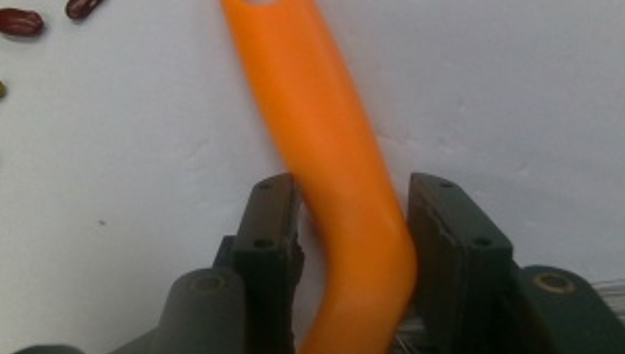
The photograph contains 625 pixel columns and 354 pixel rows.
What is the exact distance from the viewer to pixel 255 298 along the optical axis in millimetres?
71

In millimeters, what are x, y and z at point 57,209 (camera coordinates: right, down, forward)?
(-66, 8, 117)

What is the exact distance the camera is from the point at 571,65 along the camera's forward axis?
0.12 m

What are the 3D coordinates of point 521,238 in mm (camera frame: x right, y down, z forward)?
(51, 15, 109)

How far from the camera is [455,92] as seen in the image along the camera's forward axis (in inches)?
4.81

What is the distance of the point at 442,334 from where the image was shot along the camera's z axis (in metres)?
0.08

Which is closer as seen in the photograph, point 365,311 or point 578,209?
point 365,311

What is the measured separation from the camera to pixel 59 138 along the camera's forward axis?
12.3 centimetres

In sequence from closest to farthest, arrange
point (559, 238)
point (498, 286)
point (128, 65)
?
point (498, 286)
point (559, 238)
point (128, 65)

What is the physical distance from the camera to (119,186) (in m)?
0.12

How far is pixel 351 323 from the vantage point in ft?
0.27

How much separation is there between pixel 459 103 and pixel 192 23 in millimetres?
79

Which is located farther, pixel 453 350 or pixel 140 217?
pixel 140 217

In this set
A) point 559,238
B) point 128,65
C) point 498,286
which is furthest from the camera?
point 128,65

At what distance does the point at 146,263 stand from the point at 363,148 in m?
0.06

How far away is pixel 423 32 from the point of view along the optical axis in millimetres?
128

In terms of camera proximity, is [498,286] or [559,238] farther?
[559,238]

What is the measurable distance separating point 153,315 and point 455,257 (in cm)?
7.4

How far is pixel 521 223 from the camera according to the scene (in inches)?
4.35

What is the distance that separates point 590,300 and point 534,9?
9.7 centimetres

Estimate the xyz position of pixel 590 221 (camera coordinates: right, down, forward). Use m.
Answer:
(0.068, 0.011, 0.110)

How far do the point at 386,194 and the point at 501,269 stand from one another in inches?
1.04

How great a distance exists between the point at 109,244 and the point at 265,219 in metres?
0.06
